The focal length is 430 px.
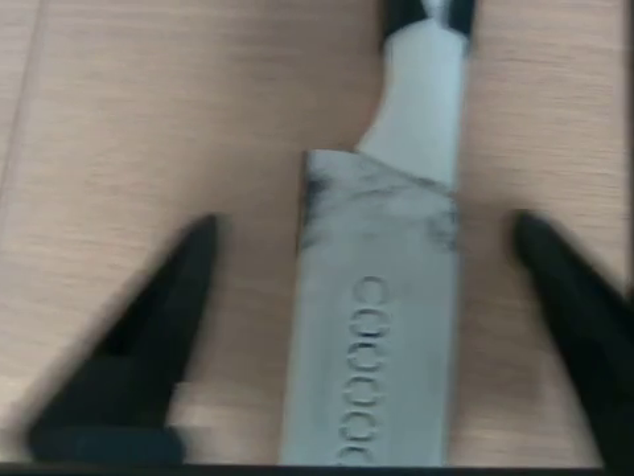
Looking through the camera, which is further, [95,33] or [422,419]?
[95,33]

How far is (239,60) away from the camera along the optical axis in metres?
0.152

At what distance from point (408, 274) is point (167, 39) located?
4.71 inches

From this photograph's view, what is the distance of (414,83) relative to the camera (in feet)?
0.419

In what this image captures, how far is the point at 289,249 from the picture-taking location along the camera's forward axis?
0.139 metres

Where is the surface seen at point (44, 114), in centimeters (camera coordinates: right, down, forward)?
(-9.7, -4.4, 15.7)

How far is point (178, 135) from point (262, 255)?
0.051 meters

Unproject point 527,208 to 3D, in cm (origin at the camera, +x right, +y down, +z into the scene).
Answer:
(6.7, -0.9, 13.3)

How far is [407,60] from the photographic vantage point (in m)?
0.129

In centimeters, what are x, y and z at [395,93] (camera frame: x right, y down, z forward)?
(2.4, -4.4, 12.9)

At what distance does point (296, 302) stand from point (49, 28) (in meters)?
0.137

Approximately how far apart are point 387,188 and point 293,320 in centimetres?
5.0

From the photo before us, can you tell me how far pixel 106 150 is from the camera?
0.152 m

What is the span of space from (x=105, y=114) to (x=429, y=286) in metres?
0.125

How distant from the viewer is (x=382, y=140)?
12.8cm

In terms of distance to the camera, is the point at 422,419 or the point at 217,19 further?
the point at 217,19

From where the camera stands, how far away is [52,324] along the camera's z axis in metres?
0.144

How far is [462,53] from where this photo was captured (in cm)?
13.0

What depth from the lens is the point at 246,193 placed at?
5.66 inches

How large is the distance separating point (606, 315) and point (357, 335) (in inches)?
2.38
